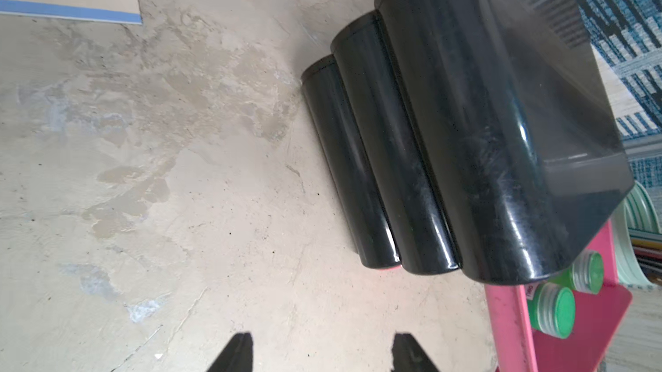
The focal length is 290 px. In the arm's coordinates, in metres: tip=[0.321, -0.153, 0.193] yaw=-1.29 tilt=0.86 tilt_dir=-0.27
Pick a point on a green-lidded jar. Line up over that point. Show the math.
Green-lidded jar: pixel (550, 299)
Spot straight below the gripper: (215, 292)
Error right in the image ≈ 0.200 m
Error up in the image ≈ -0.003 m
Image right, in the arm's axes = (cos(yaw), sin(yaw)) = (cos(-1.29), sin(-1.29)) = (0.277, -0.961)
Image up, in the arm's axes = (-sin(yaw), cos(yaw)) = (0.961, 0.277)
Move = error right × image right + error up × image up = 0.200 × (0.277, -0.961) + (-0.003) × (0.961, 0.277) = (0.053, -0.193) m
Target = tip + move = (0.321, -0.153) + (0.053, -0.193) = (0.374, -0.346) m
Length of the move = √(0.053² + (-0.193)²) = 0.200 m
Lined up already (within 0.02 m)? 0.200 ≥ 0.02, so no
